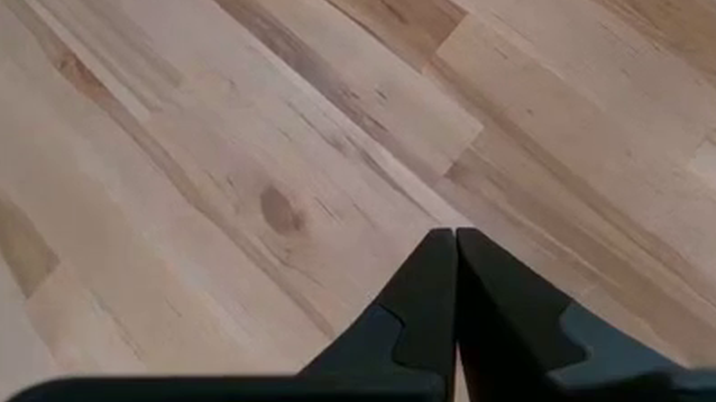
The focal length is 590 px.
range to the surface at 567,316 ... 6.9 centimetres
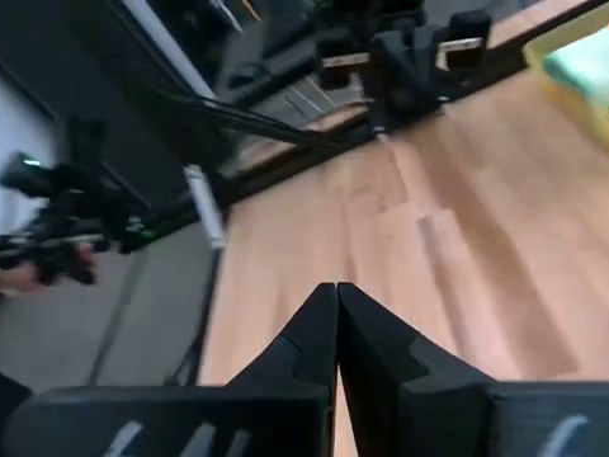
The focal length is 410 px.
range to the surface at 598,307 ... 34.5 centimetres
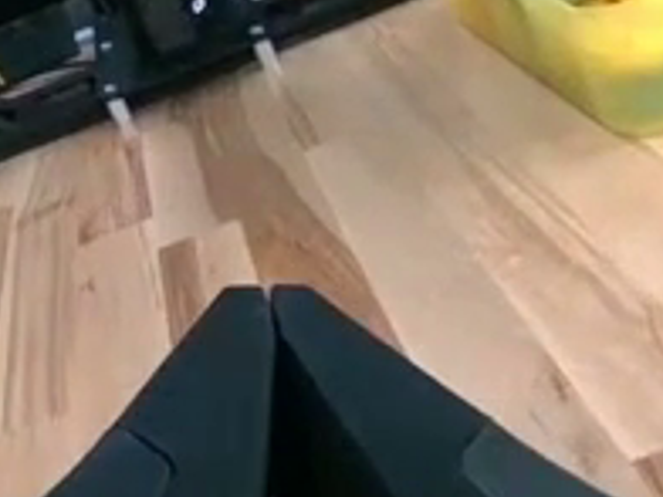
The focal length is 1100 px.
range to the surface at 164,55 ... 74.5 centimetres
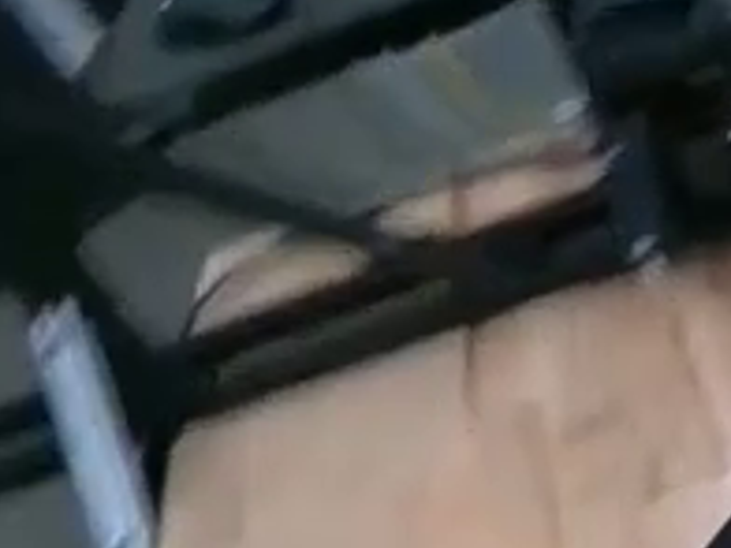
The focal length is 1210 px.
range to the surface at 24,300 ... 72.2 centimetres
